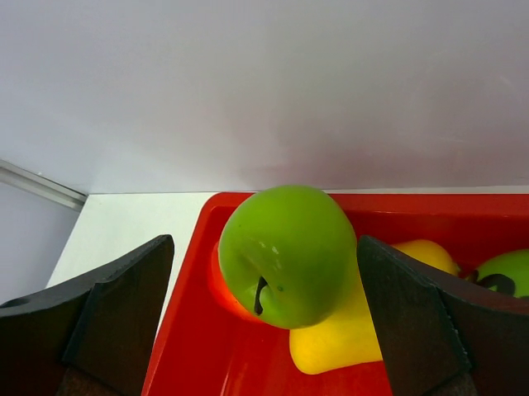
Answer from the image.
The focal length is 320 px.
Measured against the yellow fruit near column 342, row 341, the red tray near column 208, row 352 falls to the left in the image.
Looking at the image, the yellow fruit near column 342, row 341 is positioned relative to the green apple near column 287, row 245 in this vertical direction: down.
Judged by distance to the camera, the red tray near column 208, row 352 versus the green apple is farther.
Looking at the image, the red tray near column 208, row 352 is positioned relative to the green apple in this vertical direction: down.
